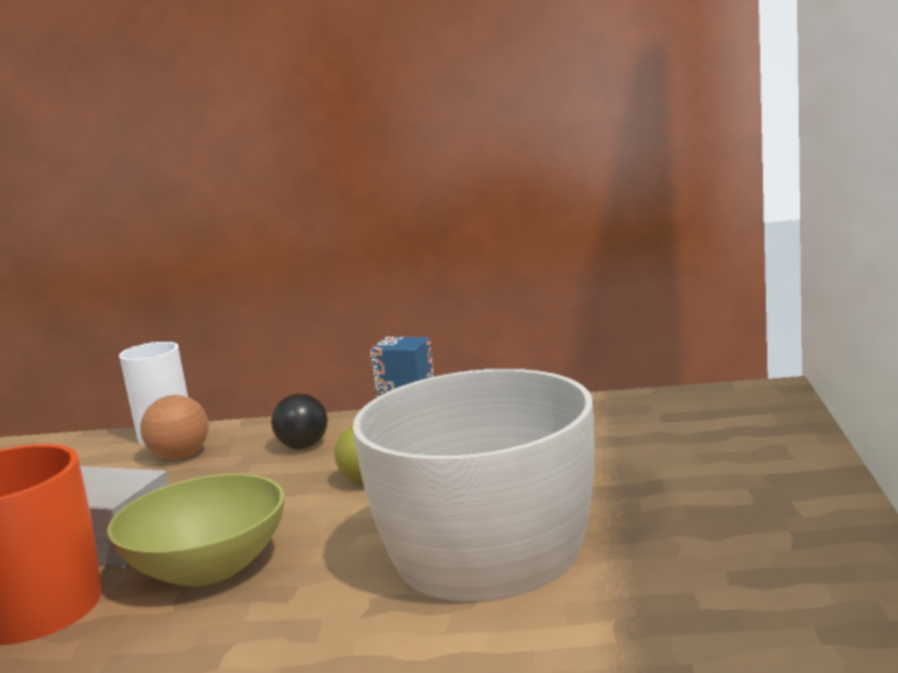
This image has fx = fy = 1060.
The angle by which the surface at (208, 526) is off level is 44°.
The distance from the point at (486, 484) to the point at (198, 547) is 16.0 centimeters.
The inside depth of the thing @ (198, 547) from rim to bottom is 3.4 centimeters.
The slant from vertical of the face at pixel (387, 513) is 6°.
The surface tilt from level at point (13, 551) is 88°.
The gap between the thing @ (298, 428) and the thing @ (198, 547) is 10.5 centimeters.
